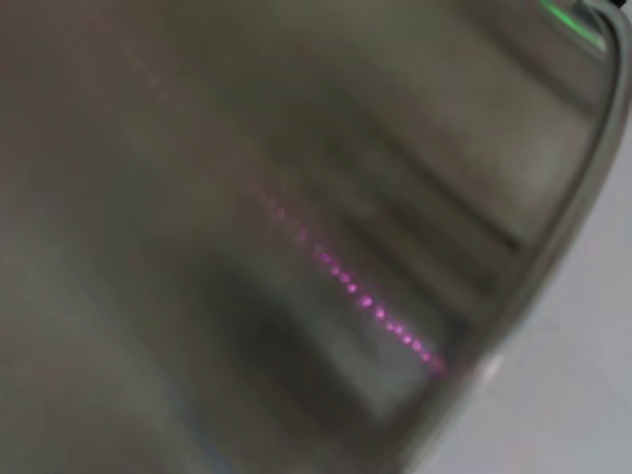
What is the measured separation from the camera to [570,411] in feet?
1.275

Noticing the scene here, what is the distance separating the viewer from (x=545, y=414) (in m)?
0.389

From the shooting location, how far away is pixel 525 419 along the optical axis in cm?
38.9

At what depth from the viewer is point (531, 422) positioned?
1.275 feet

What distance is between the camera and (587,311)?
39.8cm

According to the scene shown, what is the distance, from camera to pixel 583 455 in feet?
1.255
